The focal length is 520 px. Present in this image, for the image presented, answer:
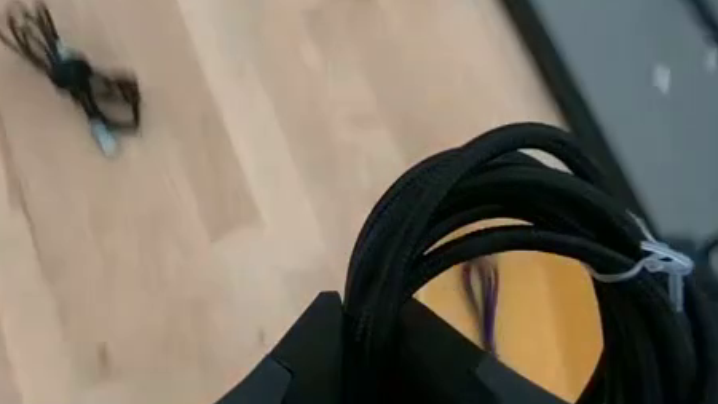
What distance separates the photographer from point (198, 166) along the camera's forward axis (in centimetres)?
45.5

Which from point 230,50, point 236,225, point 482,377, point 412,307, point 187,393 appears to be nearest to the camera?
point 482,377

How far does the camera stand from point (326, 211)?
460 mm

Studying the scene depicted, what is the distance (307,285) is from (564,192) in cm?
35.4

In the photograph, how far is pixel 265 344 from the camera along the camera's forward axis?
1.384 feet

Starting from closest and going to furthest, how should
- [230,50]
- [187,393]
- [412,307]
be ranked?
1. [412,307]
2. [187,393]
3. [230,50]

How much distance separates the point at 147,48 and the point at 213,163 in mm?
135

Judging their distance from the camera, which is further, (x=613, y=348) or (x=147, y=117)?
(x=147, y=117)

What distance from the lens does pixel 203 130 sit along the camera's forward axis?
18.29 inches

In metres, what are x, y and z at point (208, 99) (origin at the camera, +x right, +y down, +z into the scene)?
(-0.143, -0.096, 0.473)

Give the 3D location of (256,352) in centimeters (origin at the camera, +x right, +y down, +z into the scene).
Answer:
(-8.7, 12.6, 41.9)

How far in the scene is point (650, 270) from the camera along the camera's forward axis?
10.4 cm

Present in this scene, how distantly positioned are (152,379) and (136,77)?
0.277 metres

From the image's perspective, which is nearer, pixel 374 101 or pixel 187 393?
pixel 187 393

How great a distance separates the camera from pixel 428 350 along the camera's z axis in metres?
0.076

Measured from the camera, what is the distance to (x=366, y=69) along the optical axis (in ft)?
1.651

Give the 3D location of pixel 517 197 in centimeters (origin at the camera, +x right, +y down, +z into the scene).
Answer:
(3.1, -0.1, 10.6)

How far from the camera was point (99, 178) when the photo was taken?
0.439 m

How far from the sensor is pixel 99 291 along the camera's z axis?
1.355 feet

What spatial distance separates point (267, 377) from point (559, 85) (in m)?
0.509

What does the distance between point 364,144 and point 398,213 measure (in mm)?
388

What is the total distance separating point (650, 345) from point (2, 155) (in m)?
0.506

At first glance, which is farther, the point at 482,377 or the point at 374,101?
the point at 374,101
